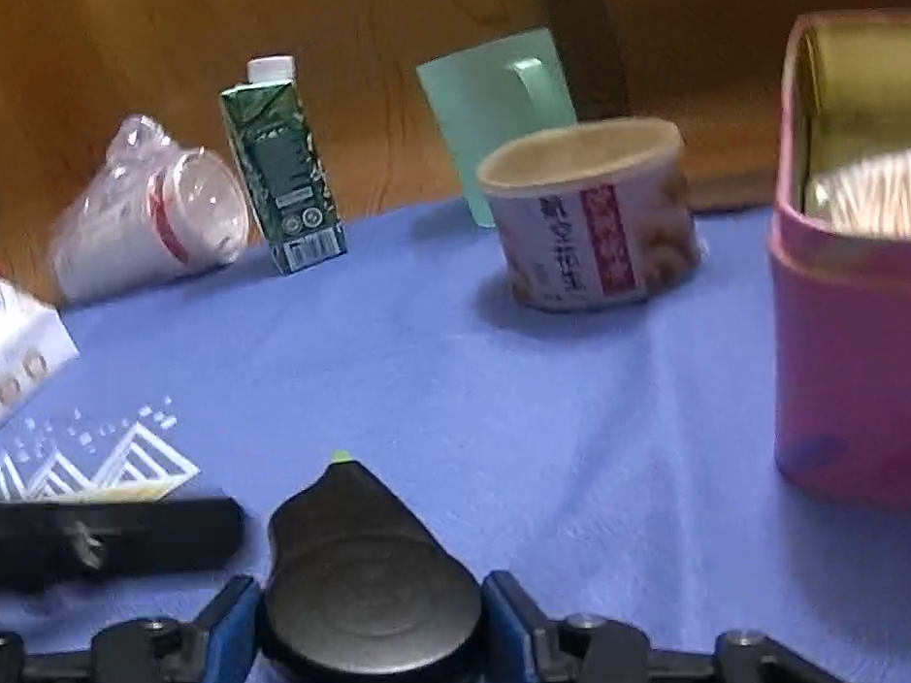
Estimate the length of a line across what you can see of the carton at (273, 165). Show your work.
True size ≈ 4.9 cm
Opposite edges: (240, 175), (318, 152)
Size in the image = √((318 - 240)² + (175 - 152)²) = 81 px
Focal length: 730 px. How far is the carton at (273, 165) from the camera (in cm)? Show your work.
Distance = focal length × true size / size in the image = 730 × 4.9 / 81 = 44.2 cm
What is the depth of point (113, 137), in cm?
58.7
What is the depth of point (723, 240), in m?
0.281
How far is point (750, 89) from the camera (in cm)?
39.4
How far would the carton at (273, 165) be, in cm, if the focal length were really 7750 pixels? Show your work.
Distance = focal length × true size / size in the image = 7750 × 4.9 / 81 = 468.8 cm
